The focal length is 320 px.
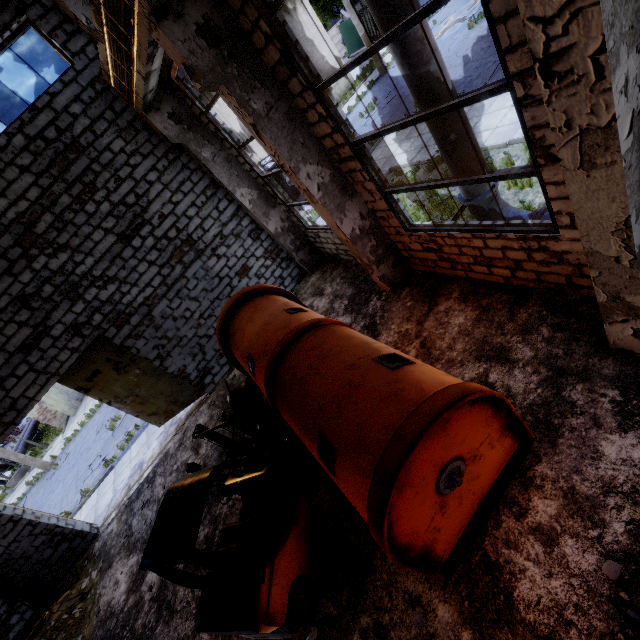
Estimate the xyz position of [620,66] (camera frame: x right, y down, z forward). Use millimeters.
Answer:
(1926, -1625, 2051)

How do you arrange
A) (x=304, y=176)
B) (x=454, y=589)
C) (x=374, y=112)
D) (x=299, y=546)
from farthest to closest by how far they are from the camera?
(x=374, y=112)
(x=304, y=176)
(x=299, y=546)
(x=454, y=589)

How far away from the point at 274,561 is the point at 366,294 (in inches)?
239

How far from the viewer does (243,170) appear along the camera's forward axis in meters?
9.43

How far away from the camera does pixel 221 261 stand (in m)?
10.1

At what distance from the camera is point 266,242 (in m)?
10.7

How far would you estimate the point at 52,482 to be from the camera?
18.0m

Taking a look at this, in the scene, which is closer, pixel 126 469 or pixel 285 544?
pixel 285 544

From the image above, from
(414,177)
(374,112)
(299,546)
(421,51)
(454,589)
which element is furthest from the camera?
(374,112)

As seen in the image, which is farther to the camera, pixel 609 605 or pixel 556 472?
pixel 556 472

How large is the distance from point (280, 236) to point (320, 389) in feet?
23.9

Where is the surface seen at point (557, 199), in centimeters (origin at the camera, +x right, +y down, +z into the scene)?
(287, -146, 387)

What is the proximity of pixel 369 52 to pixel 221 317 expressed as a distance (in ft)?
20.0

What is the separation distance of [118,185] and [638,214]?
33.3 ft

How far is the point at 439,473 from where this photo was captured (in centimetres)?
349

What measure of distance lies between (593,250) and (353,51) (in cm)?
5005

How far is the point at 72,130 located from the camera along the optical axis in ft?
25.2

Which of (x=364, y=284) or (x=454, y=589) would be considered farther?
(x=364, y=284)

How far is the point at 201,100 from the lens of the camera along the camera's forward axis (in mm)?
8156

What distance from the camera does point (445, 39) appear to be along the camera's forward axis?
64.0 ft

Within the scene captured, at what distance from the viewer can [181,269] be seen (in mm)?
9625

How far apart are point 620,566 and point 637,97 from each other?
421cm

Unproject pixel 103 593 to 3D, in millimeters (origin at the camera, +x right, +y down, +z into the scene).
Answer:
(-5698, 7198, 8422)
